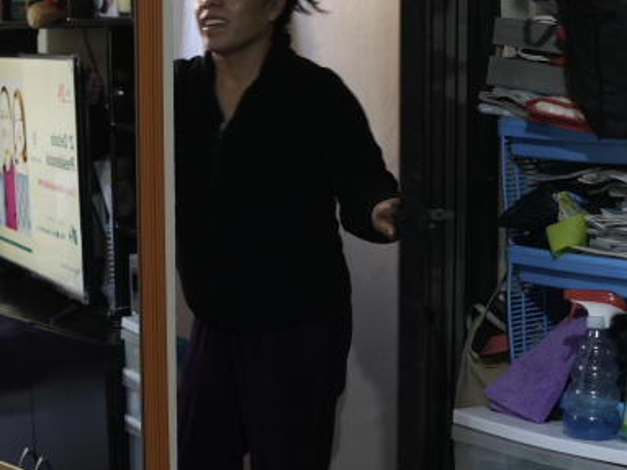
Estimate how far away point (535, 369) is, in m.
2.965
